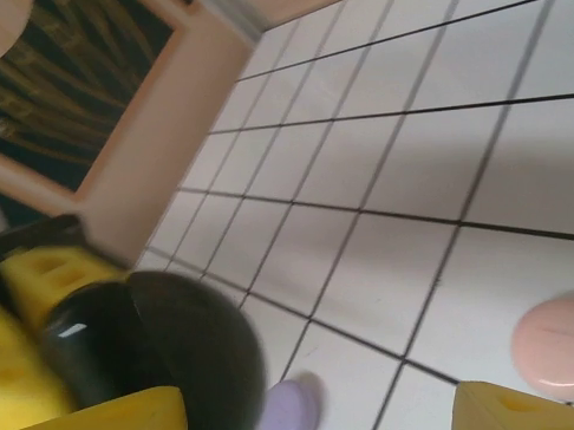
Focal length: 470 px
camera depth of point (93, 26):
27.9 inches
point (476, 196) depth:
12.4 inches
less depth (point (60, 34) vs point (249, 262)):
point (249, 262)
